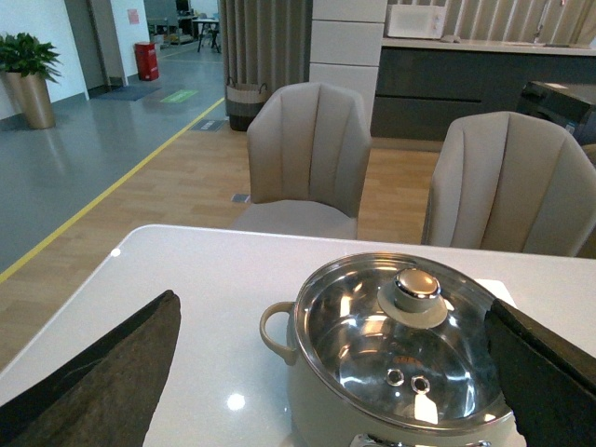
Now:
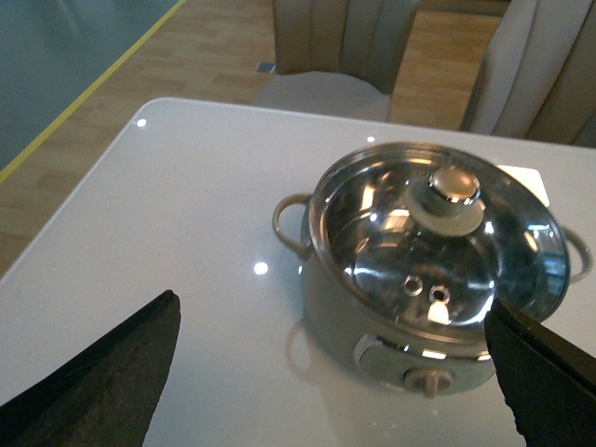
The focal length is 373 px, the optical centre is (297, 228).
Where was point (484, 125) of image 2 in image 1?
[442, 240]
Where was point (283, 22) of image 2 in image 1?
[257, 161]
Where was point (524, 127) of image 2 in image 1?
[477, 240]
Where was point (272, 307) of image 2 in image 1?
[259, 423]
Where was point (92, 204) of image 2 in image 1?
[74, 326]
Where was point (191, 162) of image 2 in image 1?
[175, 282]
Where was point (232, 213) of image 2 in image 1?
[216, 329]
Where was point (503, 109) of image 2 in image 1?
[455, 225]
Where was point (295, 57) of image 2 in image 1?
[268, 188]
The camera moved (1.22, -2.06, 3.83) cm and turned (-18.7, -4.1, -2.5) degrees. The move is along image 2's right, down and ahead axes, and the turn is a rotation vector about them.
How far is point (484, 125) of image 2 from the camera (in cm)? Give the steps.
Same point in image 1: (442, 240)
Lens distortion: small
Corrected for the turn = (442, 240) rotated by (18.7, 4.1, 2.5) degrees = (483, 121)
Shift in y = 121 − 125 = -4 px, too small to triangulate
Depth ≈ 103.3 cm
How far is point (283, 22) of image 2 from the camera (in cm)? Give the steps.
Same point in image 1: (257, 161)
Lens distortion: small
Corrected for the turn = (257, 161) rotated by (18.7, 4.1, 2.5) degrees = (287, 22)
Shift in x = 287 − 283 = 4 px, too small to triangulate
Depth ≈ 126.7 cm
